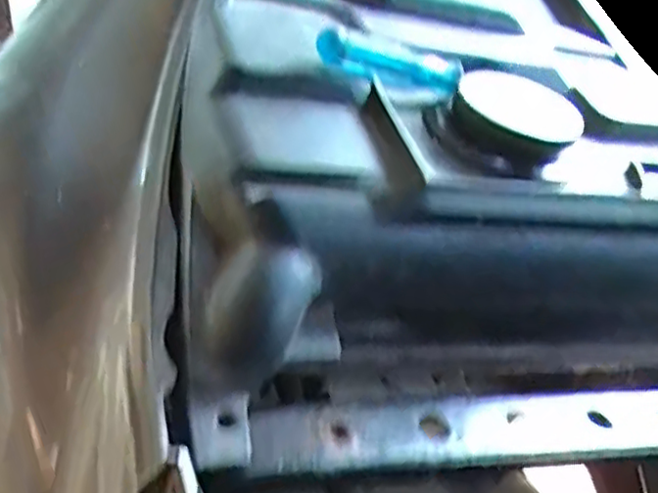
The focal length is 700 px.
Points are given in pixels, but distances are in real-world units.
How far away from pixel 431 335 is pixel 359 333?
0.032m

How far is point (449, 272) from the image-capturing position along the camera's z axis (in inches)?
10.14

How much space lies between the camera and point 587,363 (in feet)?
1.018

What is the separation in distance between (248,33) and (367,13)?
76 millimetres

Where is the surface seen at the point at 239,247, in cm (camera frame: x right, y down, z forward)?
(-3.1, 0.1, 23.9)

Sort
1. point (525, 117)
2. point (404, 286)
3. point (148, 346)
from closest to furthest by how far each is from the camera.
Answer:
point (148, 346) → point (404, 286) → point (525, 117)

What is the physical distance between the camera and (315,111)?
0.276 m

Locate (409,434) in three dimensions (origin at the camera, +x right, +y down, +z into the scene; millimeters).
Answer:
(28, 66, 242)

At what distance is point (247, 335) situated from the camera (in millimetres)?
230

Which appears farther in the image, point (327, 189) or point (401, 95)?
point (401, 95)

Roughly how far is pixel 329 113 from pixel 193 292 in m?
0.092

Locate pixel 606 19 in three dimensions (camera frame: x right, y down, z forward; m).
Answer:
(0.165, -0.135, 0.414)

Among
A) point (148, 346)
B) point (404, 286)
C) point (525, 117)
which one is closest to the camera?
point (148, 346)

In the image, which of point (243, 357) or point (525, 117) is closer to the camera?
point (243, 357)

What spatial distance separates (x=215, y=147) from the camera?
10.14 inches

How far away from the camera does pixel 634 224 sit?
0.932ft

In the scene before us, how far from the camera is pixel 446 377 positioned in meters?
0.289

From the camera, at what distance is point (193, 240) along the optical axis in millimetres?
247

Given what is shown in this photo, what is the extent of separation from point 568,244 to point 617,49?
0.605 feet

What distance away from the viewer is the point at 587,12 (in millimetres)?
412

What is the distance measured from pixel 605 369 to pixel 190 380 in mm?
198

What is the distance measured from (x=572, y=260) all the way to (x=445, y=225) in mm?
62
